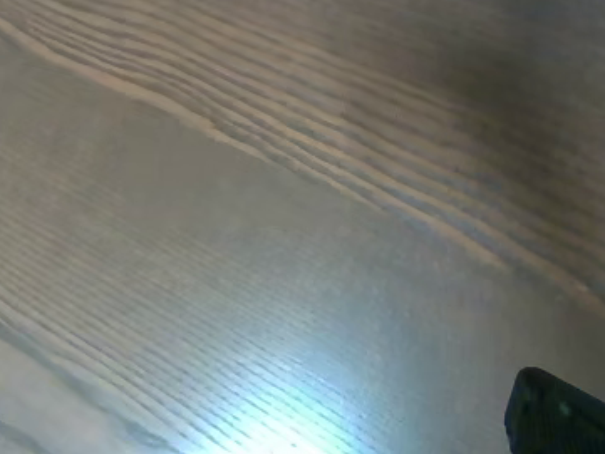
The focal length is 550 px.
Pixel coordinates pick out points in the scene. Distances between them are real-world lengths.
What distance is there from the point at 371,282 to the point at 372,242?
2.4 centimetres

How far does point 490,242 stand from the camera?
0.334 meters

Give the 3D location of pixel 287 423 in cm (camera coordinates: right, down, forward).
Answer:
(-1.0, 11.9, 33.6)

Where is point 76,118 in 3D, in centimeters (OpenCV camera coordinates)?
(-16.2, -7.8, 37.0)

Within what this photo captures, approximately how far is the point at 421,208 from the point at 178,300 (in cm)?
16.3

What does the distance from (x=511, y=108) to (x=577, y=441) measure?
29.8 centimetres

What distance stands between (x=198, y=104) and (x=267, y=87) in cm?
4.8

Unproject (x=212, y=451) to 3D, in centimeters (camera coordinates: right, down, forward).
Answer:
(-5.7, 14.0, 33.9)

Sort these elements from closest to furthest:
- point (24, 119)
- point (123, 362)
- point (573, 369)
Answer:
point (573, 369)
point (123, 362)
point (24, 119)

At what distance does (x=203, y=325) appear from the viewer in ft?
1.139

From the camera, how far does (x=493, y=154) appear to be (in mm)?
338

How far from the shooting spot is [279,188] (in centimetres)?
35.0

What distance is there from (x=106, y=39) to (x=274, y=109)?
0.136m

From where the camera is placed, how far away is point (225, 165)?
1.163 ft

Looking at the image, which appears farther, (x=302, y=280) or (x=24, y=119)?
(x=24, y=119)

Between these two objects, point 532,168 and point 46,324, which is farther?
point 46,324

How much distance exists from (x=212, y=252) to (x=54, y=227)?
0.382 feet

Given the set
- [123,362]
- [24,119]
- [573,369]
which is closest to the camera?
[573,369]

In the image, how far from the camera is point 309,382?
337 millimetres

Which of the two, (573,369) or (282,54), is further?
(282,54)

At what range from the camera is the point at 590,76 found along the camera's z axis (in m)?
0.336

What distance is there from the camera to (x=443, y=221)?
0.337 m

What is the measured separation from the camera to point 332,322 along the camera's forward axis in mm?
339
